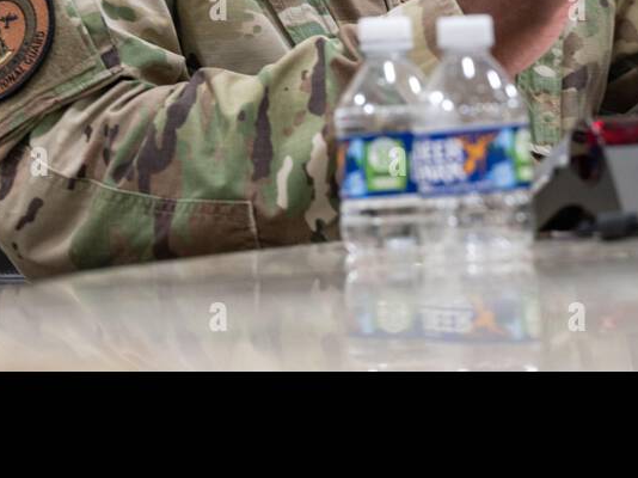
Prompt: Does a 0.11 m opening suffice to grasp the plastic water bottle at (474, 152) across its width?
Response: yes

